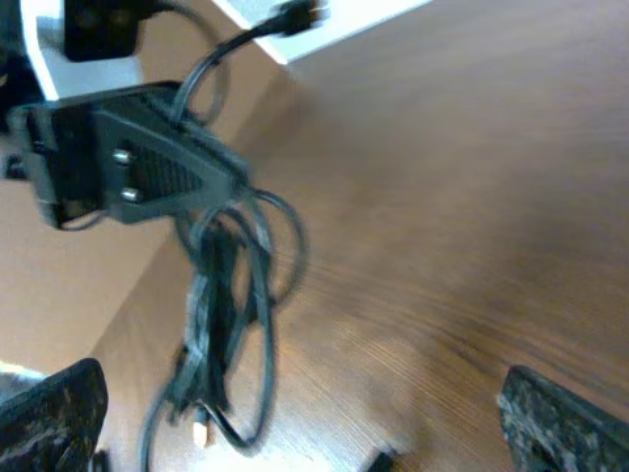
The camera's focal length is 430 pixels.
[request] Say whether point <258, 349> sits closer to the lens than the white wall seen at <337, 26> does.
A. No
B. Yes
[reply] B. Yes
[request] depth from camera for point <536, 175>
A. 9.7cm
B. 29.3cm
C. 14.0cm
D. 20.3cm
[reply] B. 29.3cm
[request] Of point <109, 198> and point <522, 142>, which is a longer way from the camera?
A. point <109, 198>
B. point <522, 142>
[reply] B. point <522, 142>
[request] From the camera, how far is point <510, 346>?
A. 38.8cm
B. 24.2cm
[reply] B. 24.2cm
